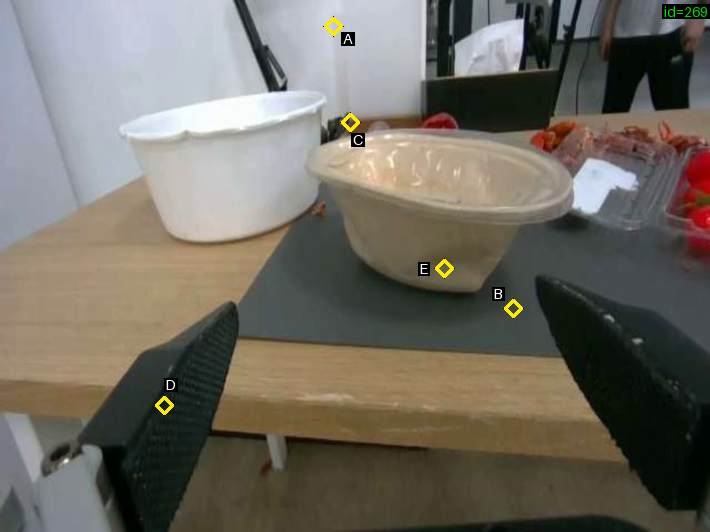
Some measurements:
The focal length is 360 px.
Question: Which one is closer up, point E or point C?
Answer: point E

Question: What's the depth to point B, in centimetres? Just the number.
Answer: 25.4

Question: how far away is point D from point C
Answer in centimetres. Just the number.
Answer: 73.4

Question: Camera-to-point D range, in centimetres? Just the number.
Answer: 7.6

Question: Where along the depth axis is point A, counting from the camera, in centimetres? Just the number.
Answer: 72.5

